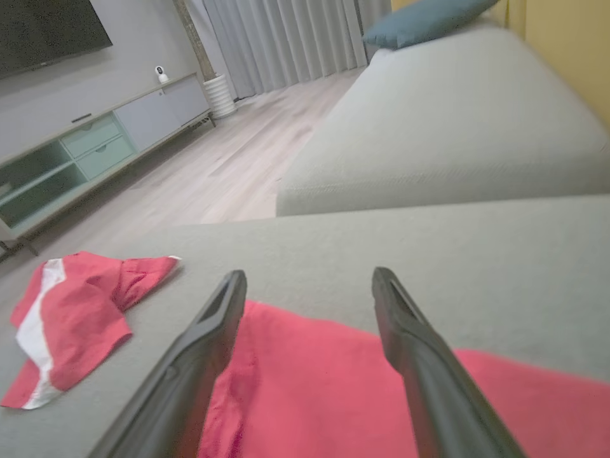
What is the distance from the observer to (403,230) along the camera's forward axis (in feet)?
1.060

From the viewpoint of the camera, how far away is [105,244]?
1.572m

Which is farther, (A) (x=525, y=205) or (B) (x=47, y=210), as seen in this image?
(B) (x=47, y=210)

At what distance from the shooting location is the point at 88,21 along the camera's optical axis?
236.4 cm

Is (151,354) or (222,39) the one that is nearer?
(151,354)

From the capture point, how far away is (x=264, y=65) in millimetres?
3776

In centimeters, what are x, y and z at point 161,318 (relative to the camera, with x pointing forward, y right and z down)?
(31.5, -14.9, 9.2)

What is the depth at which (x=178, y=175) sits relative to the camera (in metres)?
2.159

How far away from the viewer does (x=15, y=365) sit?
0.342 meters

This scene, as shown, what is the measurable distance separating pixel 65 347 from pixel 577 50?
0.985m

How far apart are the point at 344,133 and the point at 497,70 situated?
0.391m

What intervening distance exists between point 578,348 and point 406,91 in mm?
723

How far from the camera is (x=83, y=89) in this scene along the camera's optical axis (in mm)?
2382

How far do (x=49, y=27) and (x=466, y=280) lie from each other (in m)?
2.986

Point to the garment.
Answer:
(311,388)

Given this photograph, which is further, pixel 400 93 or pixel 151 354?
pixel 400 93

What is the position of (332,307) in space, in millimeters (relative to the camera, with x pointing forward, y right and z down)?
(254, 22, 65)

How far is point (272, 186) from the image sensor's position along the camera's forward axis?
152.0cm
